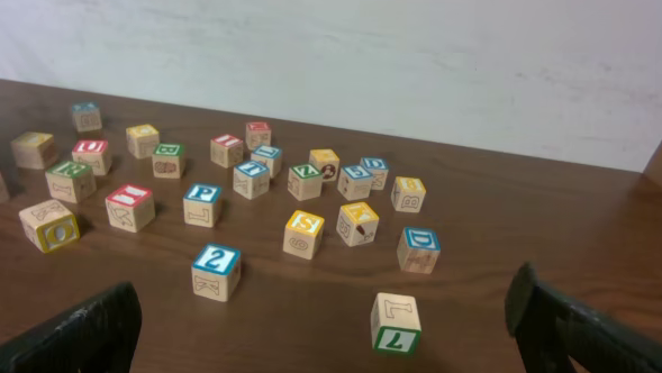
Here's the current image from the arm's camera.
The distance between the lens and the surface at [74, 349] is 6.7 centimetres.
The depth of the surface at [360, 187] is 43.1 centimetres.
The range from the camera to the surface at [233, 323] is 27.6 centimetres.
Relative to the camera, the surface at [256, 319] sits at a depth of 28.1 centimetres.
The z-distance from the camera to the surface at [597, 197] is 54.3 centimetres.
